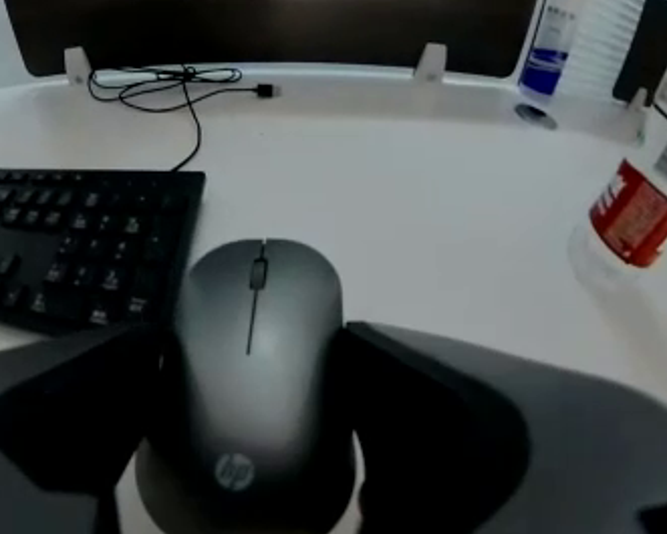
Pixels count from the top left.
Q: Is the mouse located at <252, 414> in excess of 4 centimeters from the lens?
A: Yes.
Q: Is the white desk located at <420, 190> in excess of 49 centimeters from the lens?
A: No.
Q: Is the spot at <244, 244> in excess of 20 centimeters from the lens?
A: No.
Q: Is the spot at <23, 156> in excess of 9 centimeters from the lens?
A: Yes.
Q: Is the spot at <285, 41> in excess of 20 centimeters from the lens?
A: Yes.
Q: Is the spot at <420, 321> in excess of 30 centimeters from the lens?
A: No.
